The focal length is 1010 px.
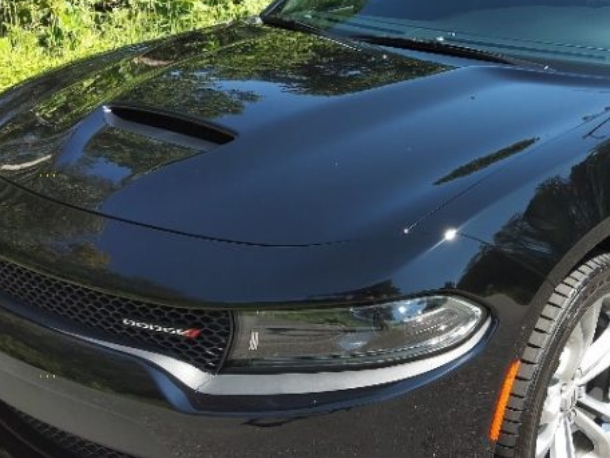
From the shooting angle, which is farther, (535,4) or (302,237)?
(535,4)

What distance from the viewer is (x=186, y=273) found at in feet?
7.03

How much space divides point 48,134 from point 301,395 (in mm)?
1176

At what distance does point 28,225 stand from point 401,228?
87cm

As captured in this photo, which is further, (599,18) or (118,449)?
(599,18)

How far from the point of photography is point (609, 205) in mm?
2482

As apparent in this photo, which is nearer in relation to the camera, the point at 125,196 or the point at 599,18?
the point at 125,196

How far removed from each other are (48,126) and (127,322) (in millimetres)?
893

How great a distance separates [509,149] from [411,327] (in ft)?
2.03

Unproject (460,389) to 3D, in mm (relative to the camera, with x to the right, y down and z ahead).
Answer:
(331, 339, 2137)

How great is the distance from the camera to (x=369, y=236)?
2160mm

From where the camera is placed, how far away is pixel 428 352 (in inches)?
83.0

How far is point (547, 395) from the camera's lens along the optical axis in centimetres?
242

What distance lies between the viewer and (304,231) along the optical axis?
2.19 meters

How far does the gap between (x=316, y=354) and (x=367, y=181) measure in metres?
0.47

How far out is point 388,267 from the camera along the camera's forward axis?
2.11 metres

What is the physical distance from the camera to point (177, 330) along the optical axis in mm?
2153

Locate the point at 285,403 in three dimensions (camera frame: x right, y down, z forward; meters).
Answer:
(-0.04, 0.35, 2.06)

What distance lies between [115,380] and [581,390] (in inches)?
47.3

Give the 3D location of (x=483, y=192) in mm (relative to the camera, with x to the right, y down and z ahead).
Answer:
(411, -84, 2300)

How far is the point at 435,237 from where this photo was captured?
2165 millimetres
